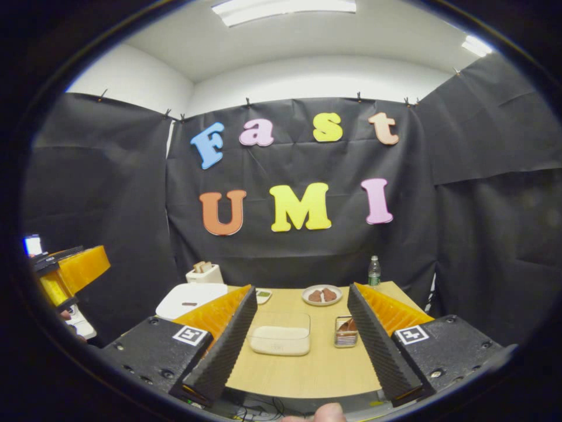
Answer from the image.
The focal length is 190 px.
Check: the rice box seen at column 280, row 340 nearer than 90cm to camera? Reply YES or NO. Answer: YES
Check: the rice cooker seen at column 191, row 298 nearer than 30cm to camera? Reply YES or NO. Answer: NO
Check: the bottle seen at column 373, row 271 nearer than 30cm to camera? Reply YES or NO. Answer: NO
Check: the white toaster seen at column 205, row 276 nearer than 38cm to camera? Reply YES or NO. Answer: NO
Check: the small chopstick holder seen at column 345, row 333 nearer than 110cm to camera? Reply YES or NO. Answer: YES
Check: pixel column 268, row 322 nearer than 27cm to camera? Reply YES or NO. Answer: NO
